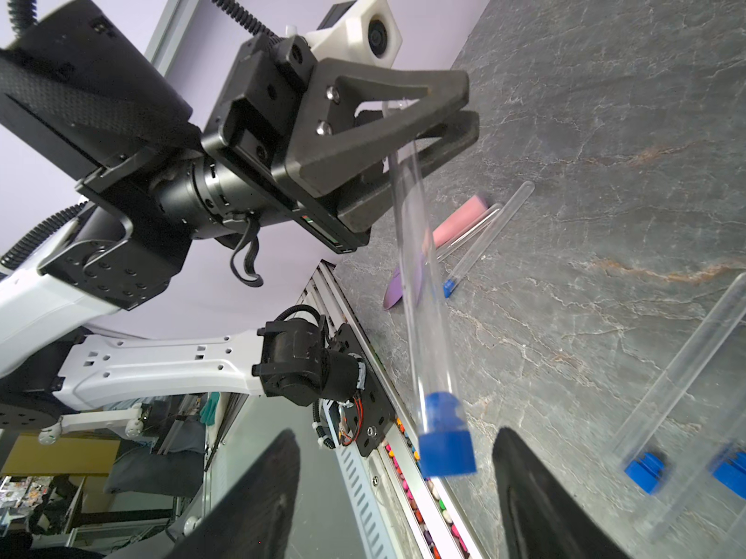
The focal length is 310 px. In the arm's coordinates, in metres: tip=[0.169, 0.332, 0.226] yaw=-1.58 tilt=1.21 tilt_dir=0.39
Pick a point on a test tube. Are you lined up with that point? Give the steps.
Test tube: at (679, 375)
Where the gripper would land, going straight down: (620, 475)
Gap right in the picture ≈ 0.055 m
Gap up in the picture ≈ 0.053 m
Picture right, in the arm's axes = (cos(yaw), sin(yaw)) = (cos(-1.58), sin(-1.58)) = (-0.009, -1.000)
Picture up, in the arm's axes = (-sin(yaw), cos(yaw)) = (1.000, -0.009)
Move = gap right × picture right + gap up × picture up = 0.055 × (-0.009, -1.000) + 0.053 × (1.000, -0.009) = (0.053, -0.055) m
New position = tip + move = (0.169, 0.332) + (0.053, -0.055) = (0.222, 0.277) m
Distance to move = √(0.053² + (-0.055)²) = 0.076 m
Lined up (within 0.02 m)? 0.076 ≥ 0.02, so no
